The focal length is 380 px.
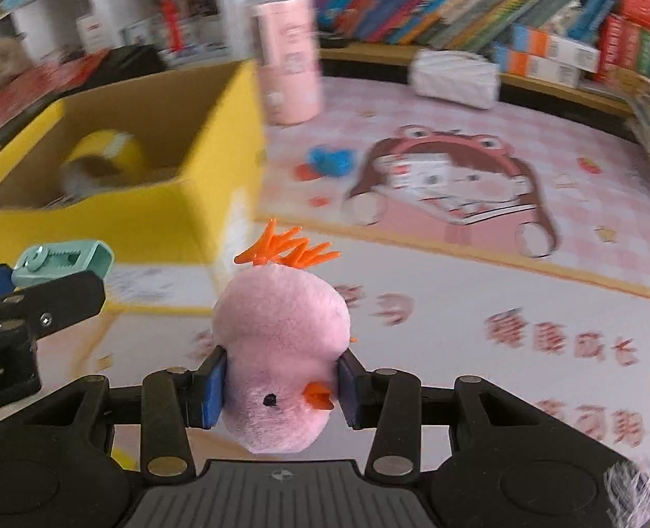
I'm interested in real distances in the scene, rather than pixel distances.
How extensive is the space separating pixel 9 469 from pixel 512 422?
0.327 ft

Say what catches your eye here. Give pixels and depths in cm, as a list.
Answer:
- pink cylinder canister (288,61): 40.2 cm
- white pouch (455,71): 45.7 cm
- pink plush chick (281,333): 12.1 cm
- dispenser (62,259): 14.7 cm
- box (108,225): 19.8 cm

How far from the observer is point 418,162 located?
33.9 cm

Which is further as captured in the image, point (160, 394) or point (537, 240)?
point (537, 240)

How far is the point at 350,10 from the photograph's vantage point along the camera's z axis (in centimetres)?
55.9

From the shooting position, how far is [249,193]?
32.5 cm

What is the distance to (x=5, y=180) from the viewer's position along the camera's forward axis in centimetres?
26.2

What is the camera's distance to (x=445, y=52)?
0.498 metres

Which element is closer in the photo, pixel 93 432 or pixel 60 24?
pixel 93 432

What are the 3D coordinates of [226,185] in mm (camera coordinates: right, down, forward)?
(-68, -54, 255)

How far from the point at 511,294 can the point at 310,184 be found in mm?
213

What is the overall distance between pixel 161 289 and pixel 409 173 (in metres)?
0.241

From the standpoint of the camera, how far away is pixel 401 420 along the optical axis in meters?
0.074

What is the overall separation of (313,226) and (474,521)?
294mm

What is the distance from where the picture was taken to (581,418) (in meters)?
0.197

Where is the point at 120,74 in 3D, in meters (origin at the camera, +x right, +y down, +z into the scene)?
(-0.392, -0.378, 0.609)

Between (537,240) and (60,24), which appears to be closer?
(537,240)

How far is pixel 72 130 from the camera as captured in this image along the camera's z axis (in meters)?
0.358
